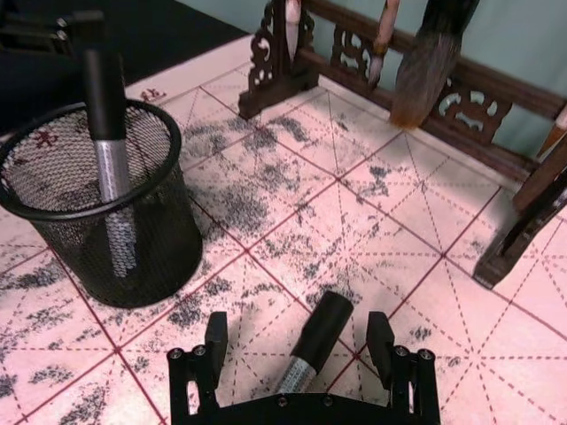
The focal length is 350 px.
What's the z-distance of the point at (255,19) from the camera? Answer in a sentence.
The distance from the camera to the point at (255,19) is 45 centimetres.
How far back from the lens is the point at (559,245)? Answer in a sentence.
The image puts the point at (559,245) at a depth of 25 centimetres.
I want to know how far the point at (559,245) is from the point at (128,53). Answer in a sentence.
The Euclidean distance from the point at (559,245) to the point at (128,53) measures 48 centimetres.
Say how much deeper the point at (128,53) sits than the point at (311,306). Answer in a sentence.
In this image, the point at (128,53) is behind the point at (311,306) by roughly 20 centimetres.
